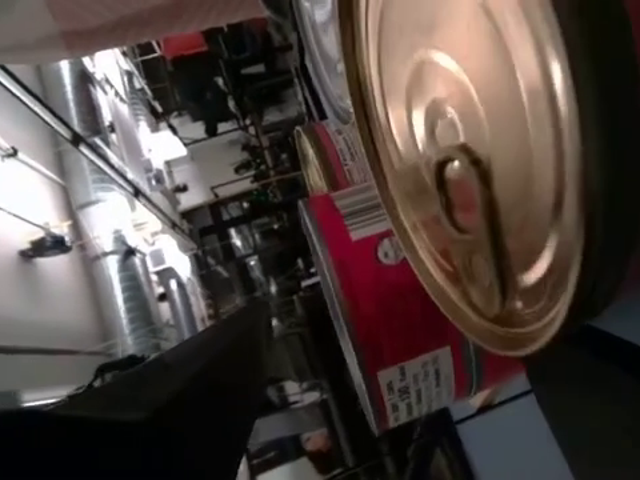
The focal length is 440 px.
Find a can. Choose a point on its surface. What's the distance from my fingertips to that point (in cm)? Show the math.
Where the fingertips would meet: at (400, 315), depth ≈ 10.9 cm
Can: at (418, 367), depth ≈ 11.5 cm
Ahead = object depth - fingertip depth = 11.5 - 10.9 = 0.6 cm
Right of the fingertips ≈ 0.5 cm
Down from the fingertips ≈ 1.5 cm
Total distance = √(ahead² + right² + down²) = √(0.6² + 0.5² + 1.5²) = 1.7 cm
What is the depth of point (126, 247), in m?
4.549
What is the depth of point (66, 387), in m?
3.588
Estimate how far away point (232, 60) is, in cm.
436.0
